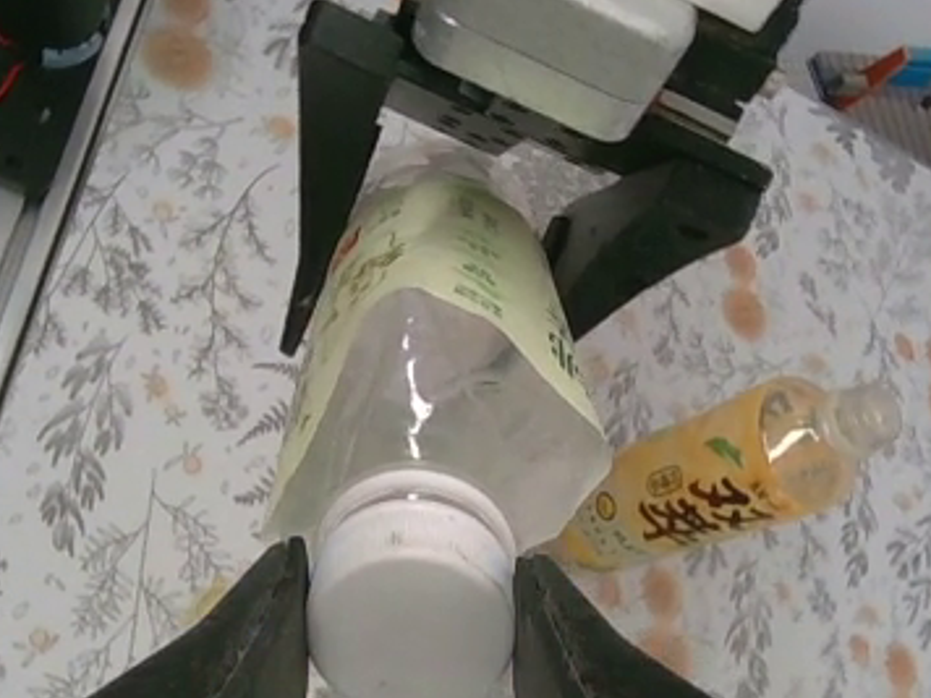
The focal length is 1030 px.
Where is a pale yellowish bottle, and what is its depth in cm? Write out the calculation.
Position in the image: (772, 458)
Endpoints: (703, 414), (741, 531)
Size in the image = √((741 - 703)² + (531 - 414)²) = 123 px
Real size ≈ 5.6 cm
Distance from the camera = focal length · real size / size in the image = 1030 · 5.6 / 123 = 46.9 cm
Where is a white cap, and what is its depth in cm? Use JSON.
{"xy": [411, 565], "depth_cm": 13.6}
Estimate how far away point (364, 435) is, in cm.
17.0
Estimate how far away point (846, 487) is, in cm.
44.0
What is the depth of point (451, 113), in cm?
24.6
